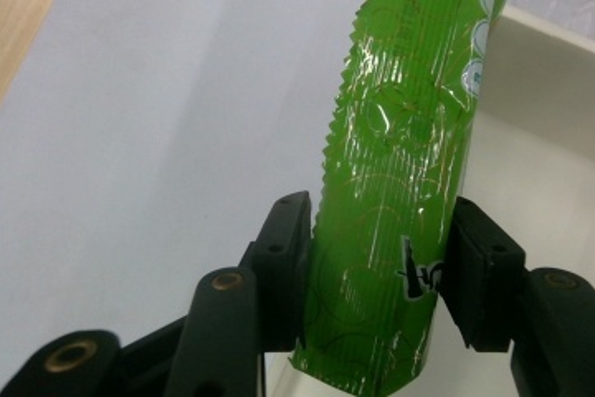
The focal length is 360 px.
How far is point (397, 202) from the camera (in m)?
0.081
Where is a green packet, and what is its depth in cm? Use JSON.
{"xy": [395, 153], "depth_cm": 8.2}
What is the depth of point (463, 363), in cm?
20.1
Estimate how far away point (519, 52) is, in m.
0.148
